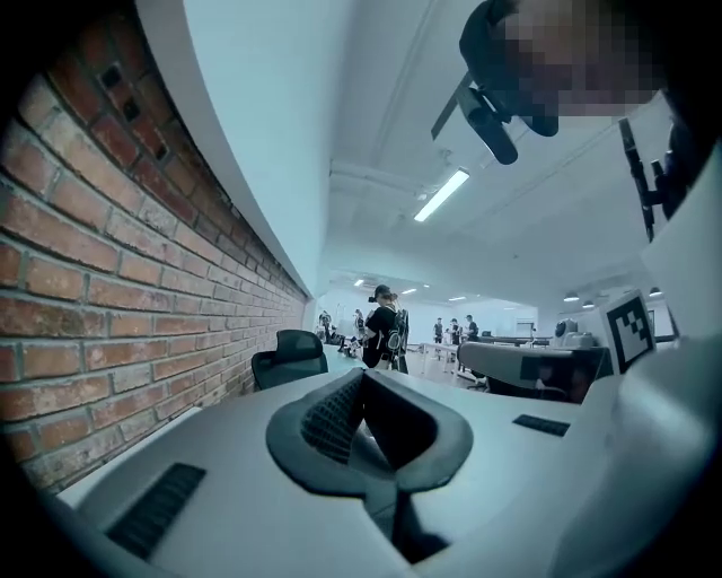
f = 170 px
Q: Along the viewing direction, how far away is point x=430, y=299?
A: Estimated at 4589 mm.
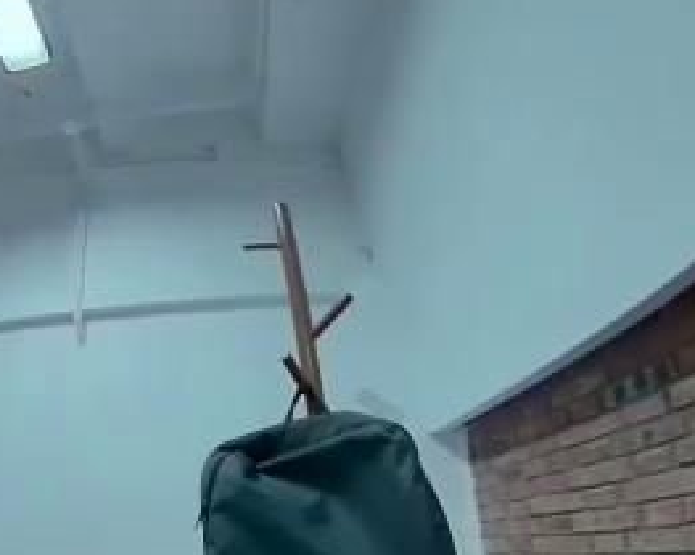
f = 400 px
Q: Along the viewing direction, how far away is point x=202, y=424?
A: Estimated at 1498 mm.
